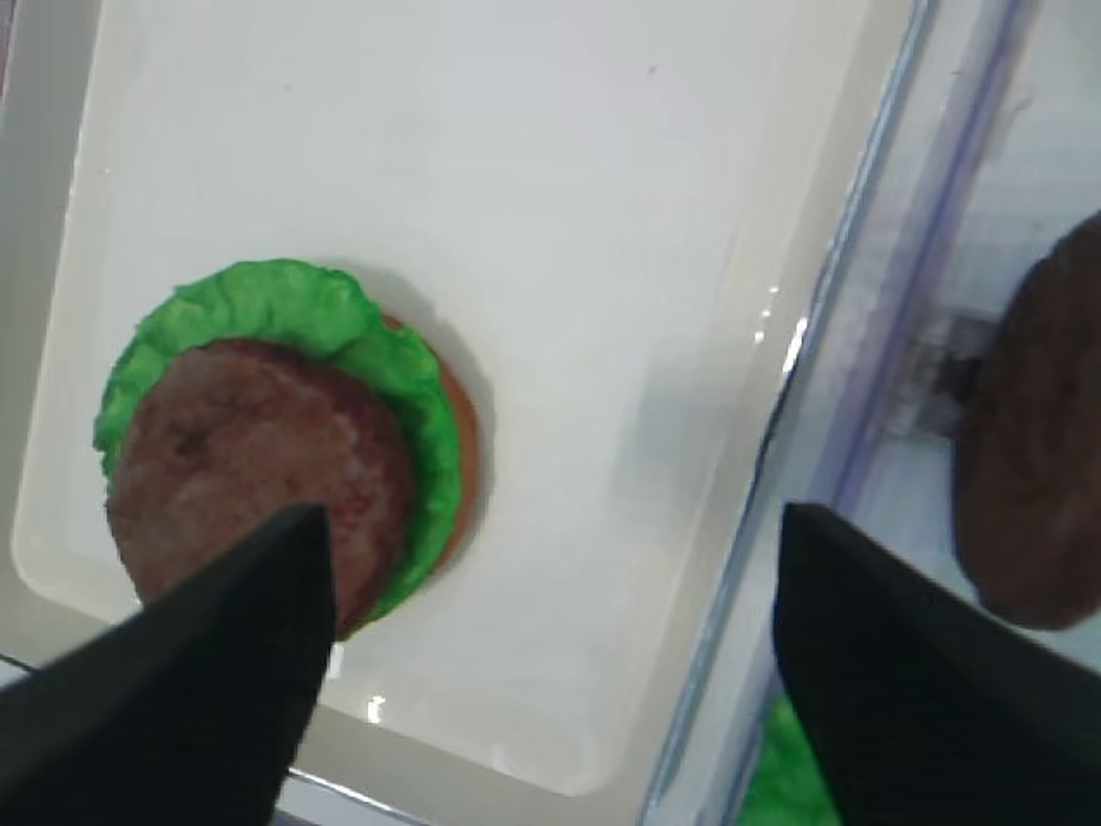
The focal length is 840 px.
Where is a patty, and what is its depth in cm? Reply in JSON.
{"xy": [250, 429], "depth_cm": 23.2}
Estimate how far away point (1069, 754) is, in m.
0.06
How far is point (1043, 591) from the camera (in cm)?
15.9
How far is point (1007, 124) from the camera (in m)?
0.22
